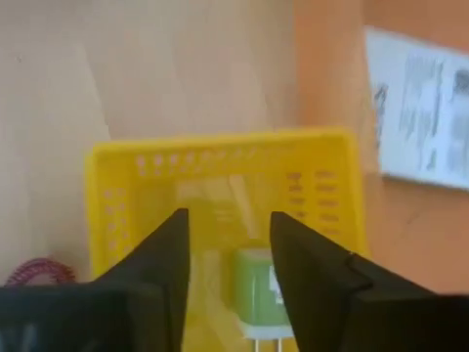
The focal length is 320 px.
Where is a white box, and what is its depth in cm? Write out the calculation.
Location: (442, 89)
Edge pixels: (425, 181), (447, 49)
Span in pixels = √((447 − 425)² + (181 − 49)²) = 134 px
Physical span ≈ 8.4 cm
Distance = focal length × physical span ÷ span in pixels = 320 × 8.4 ÷ 134 = 20.1 cm
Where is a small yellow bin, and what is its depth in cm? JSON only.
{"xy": [239, 176], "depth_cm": 18.2}
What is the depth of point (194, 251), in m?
0.18
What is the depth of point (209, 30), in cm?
18.4
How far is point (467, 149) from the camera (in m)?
0.20
